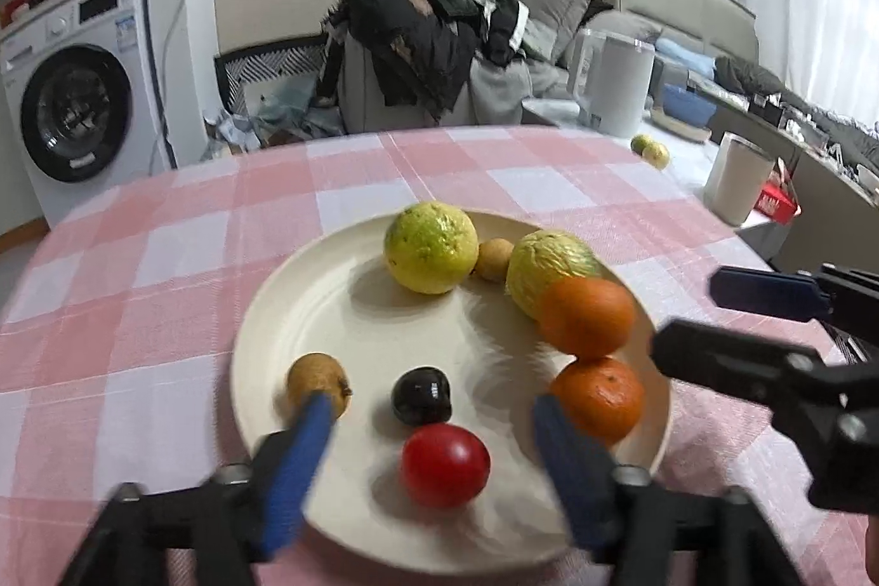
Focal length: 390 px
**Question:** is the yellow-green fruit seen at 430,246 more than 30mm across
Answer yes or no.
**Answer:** Yes.

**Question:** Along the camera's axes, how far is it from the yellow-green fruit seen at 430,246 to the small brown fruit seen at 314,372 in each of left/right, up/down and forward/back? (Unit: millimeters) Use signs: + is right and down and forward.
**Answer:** -44, 53, -40

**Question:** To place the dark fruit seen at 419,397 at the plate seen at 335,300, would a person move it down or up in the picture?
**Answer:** up

